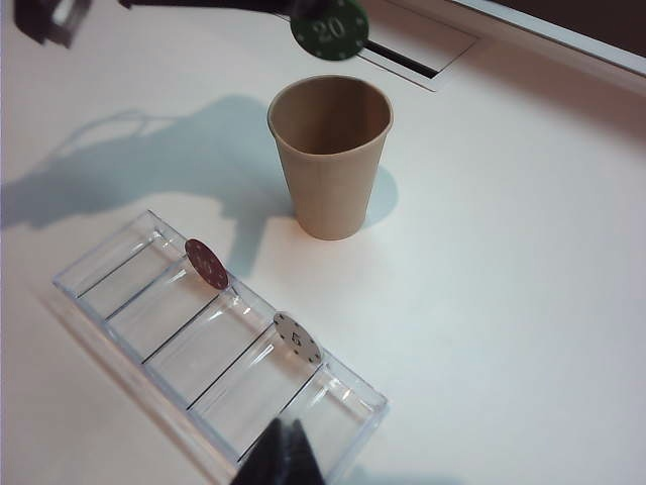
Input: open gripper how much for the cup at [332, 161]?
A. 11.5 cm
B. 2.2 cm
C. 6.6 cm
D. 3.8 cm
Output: C
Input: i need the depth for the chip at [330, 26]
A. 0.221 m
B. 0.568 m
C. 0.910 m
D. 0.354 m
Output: A
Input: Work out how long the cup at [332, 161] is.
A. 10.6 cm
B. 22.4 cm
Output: A
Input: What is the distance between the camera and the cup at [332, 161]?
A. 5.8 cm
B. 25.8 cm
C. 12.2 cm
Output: B
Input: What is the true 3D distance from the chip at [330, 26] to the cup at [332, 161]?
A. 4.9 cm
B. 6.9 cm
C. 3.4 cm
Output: B
